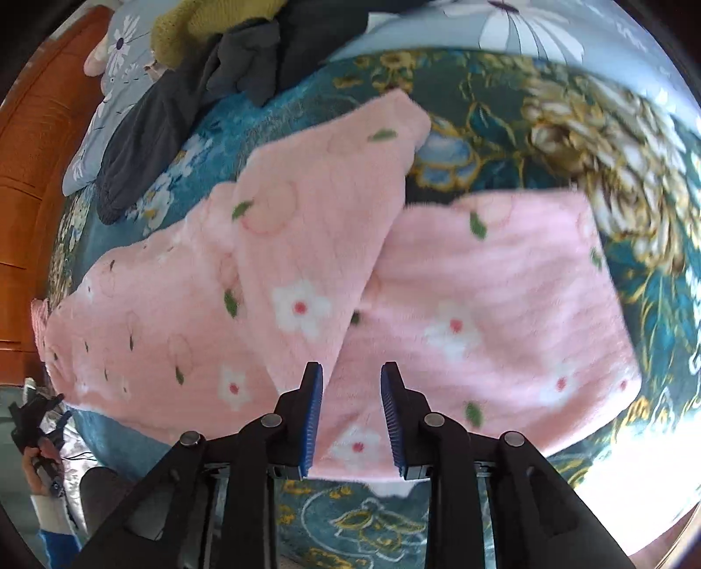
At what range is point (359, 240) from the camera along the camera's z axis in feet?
0.512

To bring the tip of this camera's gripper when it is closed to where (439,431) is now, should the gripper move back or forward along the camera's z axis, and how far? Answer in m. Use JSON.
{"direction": "back", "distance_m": 0.059}

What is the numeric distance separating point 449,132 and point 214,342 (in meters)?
0.265

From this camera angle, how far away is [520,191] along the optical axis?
156 millimetres

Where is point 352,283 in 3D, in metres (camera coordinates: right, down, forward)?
(0.002, -0.010, 0.155)

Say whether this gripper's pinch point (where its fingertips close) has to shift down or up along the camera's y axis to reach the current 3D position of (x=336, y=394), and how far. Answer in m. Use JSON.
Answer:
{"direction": "down", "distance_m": 0.024}

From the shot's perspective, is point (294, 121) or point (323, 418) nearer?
point (323, 418)

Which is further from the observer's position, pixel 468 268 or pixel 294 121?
pixel 294 121

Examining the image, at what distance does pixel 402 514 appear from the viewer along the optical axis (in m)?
0.159

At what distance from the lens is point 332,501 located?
0.179m

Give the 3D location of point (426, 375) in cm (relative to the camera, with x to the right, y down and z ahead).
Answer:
(4.6, 4.5, 15.2)

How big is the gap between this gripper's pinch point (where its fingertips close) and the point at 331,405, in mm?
50

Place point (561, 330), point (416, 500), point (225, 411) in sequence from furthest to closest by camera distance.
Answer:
point (225, 411)
point (416, 500)
point (561, 330)

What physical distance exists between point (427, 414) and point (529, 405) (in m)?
0.107

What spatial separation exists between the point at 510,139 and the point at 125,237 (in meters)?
0.512

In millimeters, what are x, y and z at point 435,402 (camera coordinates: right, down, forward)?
(52, 62, 149)

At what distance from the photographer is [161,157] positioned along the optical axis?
27.2 centimetres

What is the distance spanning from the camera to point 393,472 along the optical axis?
0.154m

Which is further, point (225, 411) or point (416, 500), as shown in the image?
point (225, 411)

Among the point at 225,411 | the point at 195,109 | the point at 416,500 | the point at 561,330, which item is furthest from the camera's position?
the point at 195,109

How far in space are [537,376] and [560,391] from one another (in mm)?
22

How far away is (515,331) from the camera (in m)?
0.139

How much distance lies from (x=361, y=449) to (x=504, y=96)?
31.0 cm

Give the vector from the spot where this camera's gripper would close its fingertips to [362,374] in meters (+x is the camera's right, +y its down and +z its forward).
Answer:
(0.007, 0.009, 0.033)

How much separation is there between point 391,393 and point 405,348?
6.4cm

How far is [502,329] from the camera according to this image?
0.465 feet

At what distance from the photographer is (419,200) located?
0.589 feet
